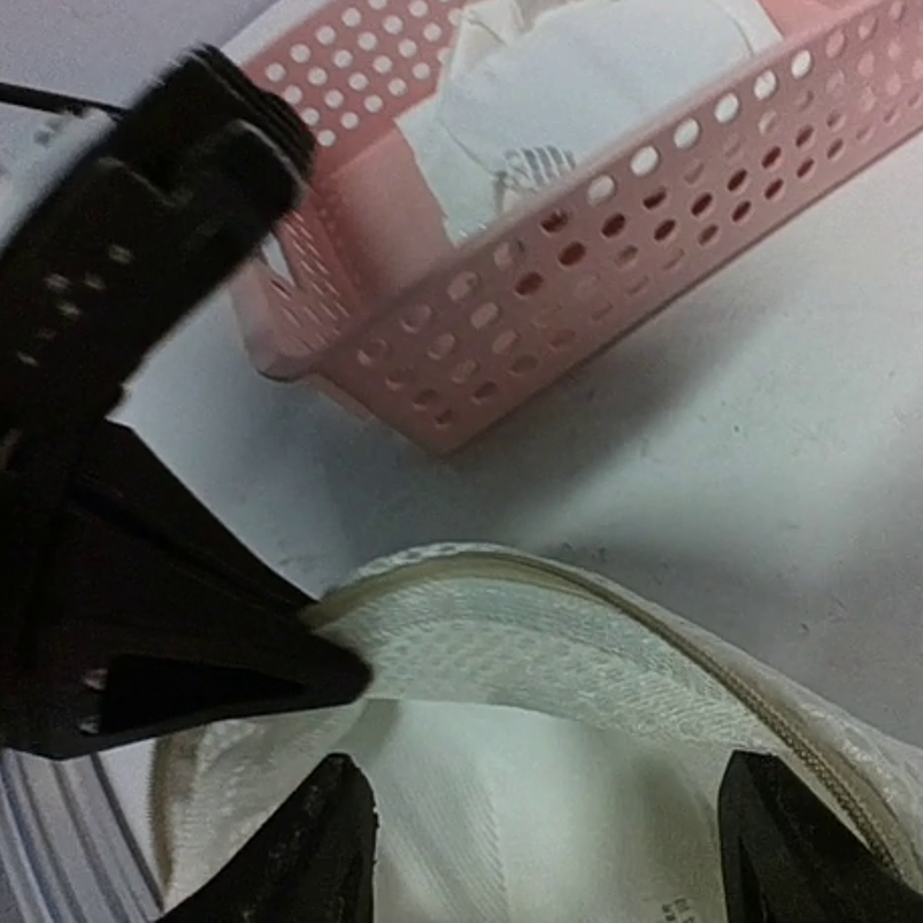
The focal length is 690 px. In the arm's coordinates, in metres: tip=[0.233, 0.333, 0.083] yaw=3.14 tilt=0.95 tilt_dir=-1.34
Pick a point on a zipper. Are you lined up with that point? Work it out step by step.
Zipper: at (857, 800)
Spot straight below the gripper: (650, 770)
Offset right in the picture ≈ 0.044 m
Offset up in the picture ≈ -0.005 m
Picture right, in the arm's axes = (cos(yaw), sin(yaw)) = (cos(3.14), sin(3.14)) = (-1.000, 0.002)
Picture up, in the arm's axes = (-sin(yaw), cos(yaw)) = (-0.002, -1.000)
Move = offset right · picture right + offset up · picture up = 0.044 · (-1.000, 0.002) + (-0.005) · (-0.002, -1.000) = (-0.044, 0.005) m
Target = tip + move = (0.233, 0.333) + (-0.044, 0.005) = (0.189, 0.338) m
Distance to move = √((-0.044)² + 0.005²) = 0.044 m
Lined up (within 0.02 m)? 0.044 ≥ 0.02, so no
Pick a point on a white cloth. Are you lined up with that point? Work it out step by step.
White cloth: at (556, 69)
Spot straight below the gripper: (650, 770)
Offset right in the picture ≈ -0.009 m
Offset up in the picture ≈ 0.242 m
Picture right, in the arm's axes = (cos(yaw), sin(yaw)) = (cos(3.14), sin(3.14)) = (-1.000, 0.002)
Picture up, in the arm's axes = (-sin(yaw), cos(yaw)) = (-0.002, -1.000)
Move = offset right · picture right + offset up · picture up = -0.009 · (-1.000, 0.002) + 0.242 · (-0.002, -1.000) = (0.009, -0.242) m
Target = tip + move = (0.233, 0.333) + (0.009, -0.242) = (0.242, 0.091) m
Distance to move = √(0.009² + (-0.242)²) = 0.242 m
Lined up (within 0.02 m)? 0.242 ≥ 0.02, so no
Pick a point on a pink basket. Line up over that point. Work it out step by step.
Pink basket: at (431, 336)
Spot straight below the gripper: (650, 770)
Offset right in the picture ≈ -0.044 m
Offset up in the picture ≈ 0.113 m
Picture right, in the arm's axes = (cos(yaw), sin(yaw)) = (cos(3.14), sin(3.14)) = (-1.000, 0.002)
Picture up, in the arm's axes = (-sin(yaw), cos(yaw)) = (-0.002, -1.000)
Move = offset right · picture right + offset up · picture up = -0.044 · (-1.000, 0.002) + 0.113 · (-0.002, -1.000) = (0.044, -0.113) m
Target = tip + move = (0.233, 0.333) + (0.044, -0.113) = (0.277, 0.220) m
Distance to move = √(0.044² + (-0.113)²) = 0.121 m
Already lined up (within 0.02 m)? 0.121 ≥ 0.02, so no
